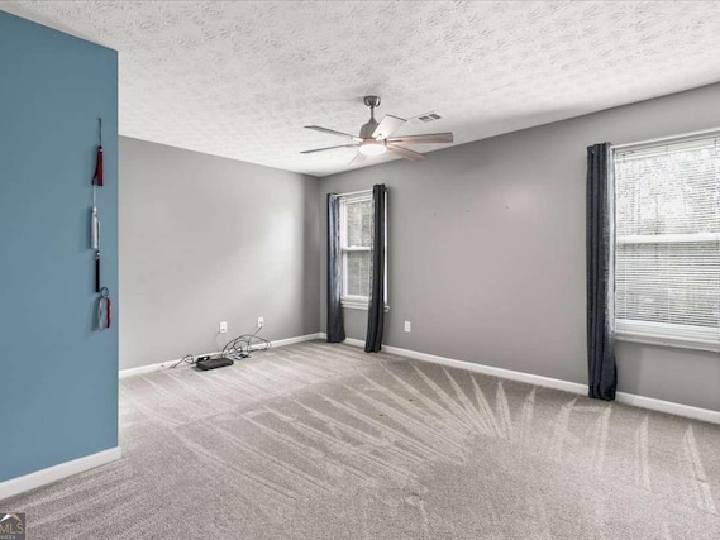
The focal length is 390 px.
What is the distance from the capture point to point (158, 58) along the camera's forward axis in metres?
2.53

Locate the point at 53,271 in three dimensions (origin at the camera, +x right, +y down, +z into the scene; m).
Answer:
(-1.74, 0.01, 2.17)

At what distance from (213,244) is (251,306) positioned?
0.99 meters

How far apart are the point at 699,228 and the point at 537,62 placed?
6.15 feet

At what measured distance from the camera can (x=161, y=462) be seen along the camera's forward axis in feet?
7.80

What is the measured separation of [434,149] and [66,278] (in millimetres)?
3891

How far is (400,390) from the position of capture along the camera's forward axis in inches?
147

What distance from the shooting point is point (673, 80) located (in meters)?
2.98

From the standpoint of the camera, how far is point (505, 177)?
417 centimetres

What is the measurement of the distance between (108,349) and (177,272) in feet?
7.50

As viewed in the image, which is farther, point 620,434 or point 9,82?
point 620,434

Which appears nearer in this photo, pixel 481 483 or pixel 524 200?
pixel 481 483

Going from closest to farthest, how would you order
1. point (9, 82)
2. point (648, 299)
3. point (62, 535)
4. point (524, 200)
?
point (62, 535) < point (9, 82) < point (648, 299) < point (524, 200)

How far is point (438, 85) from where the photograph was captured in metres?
3.01

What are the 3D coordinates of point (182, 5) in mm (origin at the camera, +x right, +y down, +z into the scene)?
(-935, -1393, 2027)

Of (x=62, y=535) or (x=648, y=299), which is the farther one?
(x=648, y=299)

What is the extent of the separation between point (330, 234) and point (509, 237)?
8.58ft

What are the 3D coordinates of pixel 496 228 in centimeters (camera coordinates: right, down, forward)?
(147, -45, 424)

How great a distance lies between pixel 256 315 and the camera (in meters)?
5.35

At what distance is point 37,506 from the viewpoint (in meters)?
1.92

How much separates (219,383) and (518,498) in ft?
9.50

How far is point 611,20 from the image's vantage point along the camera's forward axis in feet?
7.33

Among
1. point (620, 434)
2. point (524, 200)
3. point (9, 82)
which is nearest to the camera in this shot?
point (9, 82)
